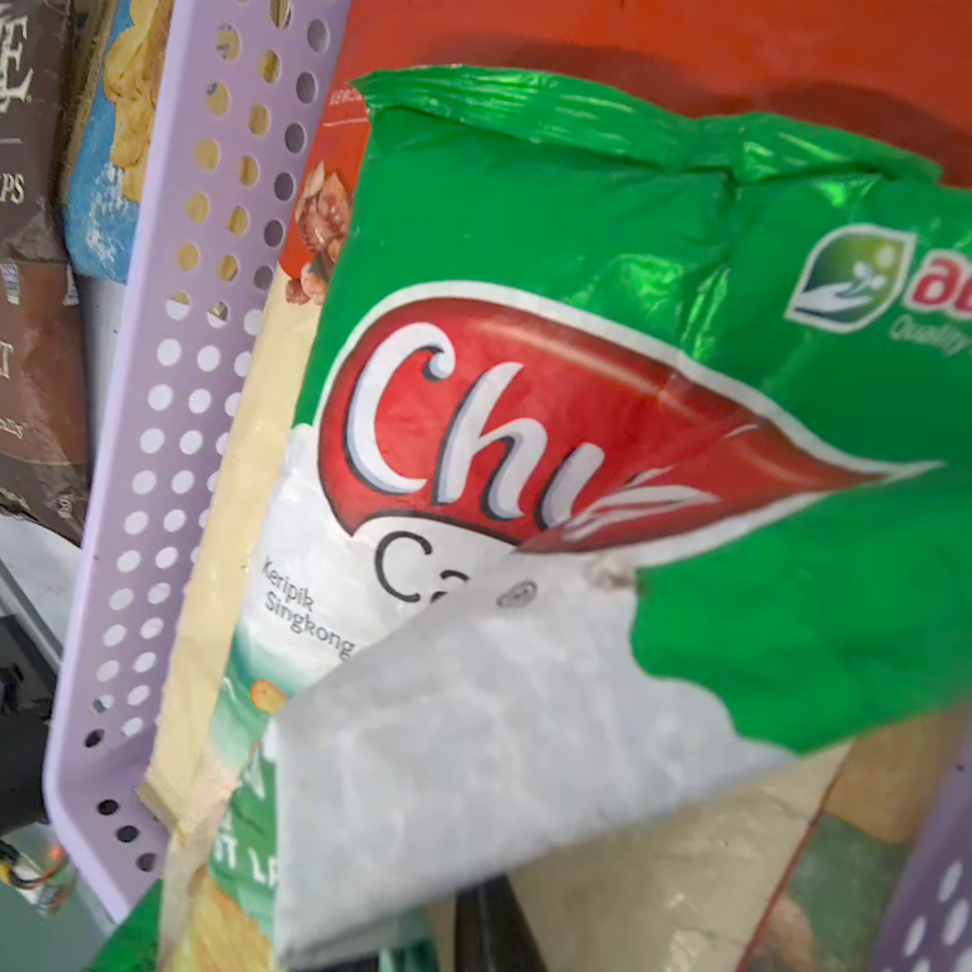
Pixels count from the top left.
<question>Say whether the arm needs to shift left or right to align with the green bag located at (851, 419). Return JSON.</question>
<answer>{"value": "right"}</answer>
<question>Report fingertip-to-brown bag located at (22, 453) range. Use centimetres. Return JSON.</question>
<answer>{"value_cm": 37.3}</answer>
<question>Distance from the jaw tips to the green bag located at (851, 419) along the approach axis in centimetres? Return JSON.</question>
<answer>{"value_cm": 3.7}</answer>
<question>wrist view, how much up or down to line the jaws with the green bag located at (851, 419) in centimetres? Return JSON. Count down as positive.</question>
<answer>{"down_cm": -5.2}</answer>
